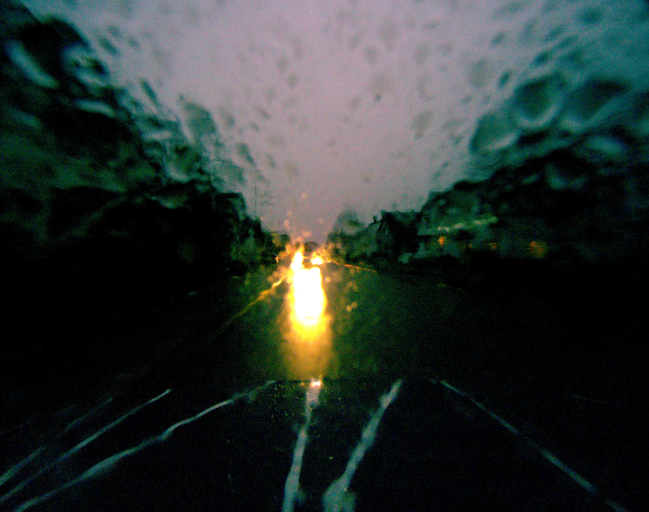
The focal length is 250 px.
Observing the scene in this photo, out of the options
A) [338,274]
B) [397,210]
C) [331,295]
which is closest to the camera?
[331,295]

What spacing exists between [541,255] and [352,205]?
2993 cm

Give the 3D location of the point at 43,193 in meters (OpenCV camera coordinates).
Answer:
(-8.68, -1.94, 7.35)

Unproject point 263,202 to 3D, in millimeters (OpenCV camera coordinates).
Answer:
(-4965, -4369, 19969)

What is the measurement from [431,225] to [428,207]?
94.3 inches

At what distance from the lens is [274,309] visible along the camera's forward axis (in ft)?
24.6

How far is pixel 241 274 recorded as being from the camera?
63.4 ft

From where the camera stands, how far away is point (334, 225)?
45.4 meters

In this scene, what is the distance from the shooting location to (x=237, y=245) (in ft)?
98.9

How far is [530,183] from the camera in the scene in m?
8.04

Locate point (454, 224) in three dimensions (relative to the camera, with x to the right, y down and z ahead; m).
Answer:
(13.66, -3.33, 26.60)

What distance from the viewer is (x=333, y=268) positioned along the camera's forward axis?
75.0 feet

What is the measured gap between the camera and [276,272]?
68.4ft

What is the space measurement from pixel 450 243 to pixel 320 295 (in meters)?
23.2

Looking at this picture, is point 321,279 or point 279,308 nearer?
point 279,308

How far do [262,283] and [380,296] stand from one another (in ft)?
24.5

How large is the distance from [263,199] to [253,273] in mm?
5990

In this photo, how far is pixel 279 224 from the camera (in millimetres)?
53869

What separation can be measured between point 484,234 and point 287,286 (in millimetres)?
19056

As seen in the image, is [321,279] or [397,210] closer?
[321,279]

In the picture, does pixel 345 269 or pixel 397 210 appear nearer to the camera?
pixel 345 269

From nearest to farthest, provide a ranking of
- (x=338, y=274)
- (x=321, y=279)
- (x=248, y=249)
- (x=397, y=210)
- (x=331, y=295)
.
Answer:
(x=331, y=295)
(x=321, y=279)
(x=338, y=274)
(x=248, y=249)
(x=397, y=210)

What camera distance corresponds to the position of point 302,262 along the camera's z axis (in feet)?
78.5
